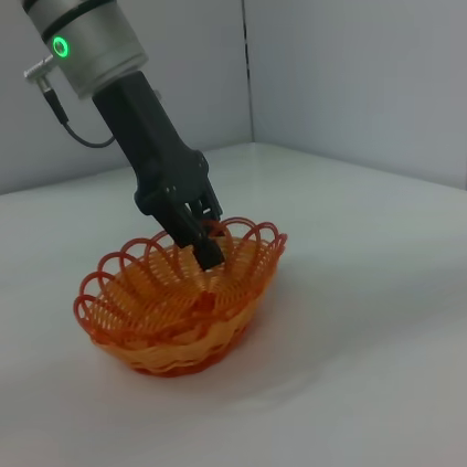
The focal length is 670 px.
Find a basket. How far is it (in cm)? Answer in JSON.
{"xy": [170, 317], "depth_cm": 41.8}
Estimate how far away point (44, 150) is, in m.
0.859
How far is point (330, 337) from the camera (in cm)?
41.0
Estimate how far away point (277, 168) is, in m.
0.826
